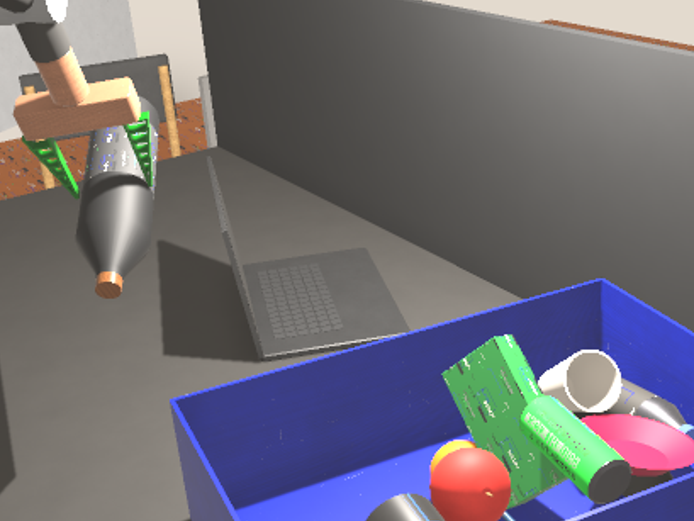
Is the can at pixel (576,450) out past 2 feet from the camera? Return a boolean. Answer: true
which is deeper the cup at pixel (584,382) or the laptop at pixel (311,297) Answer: the laptop
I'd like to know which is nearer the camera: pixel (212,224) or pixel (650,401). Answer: pixel (650,401)
